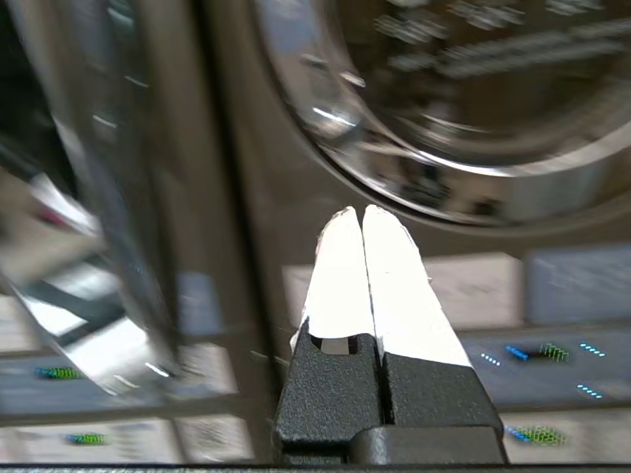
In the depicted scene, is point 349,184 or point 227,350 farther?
point 227,350

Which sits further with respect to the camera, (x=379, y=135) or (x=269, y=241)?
(x=269, y=241)

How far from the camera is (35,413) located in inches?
28.69

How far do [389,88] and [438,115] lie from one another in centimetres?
5.7

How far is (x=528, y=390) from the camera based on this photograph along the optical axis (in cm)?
53.4

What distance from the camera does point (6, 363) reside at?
27.61 inches

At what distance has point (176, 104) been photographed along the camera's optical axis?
1.756 ft

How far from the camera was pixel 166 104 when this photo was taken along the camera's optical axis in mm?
535

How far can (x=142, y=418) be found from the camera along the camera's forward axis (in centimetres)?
70.0

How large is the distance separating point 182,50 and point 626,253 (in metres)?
0.555

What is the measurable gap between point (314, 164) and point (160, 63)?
0.225 meters

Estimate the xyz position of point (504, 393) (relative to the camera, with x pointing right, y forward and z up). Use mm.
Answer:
(244, 543, -203)

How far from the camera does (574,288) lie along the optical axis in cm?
47.7

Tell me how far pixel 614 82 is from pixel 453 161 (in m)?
0.161

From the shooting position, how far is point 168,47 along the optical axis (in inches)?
20.19

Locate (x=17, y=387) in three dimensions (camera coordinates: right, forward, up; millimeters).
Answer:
(-493, 715, -250)

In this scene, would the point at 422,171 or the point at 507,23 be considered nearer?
the point at 507,23
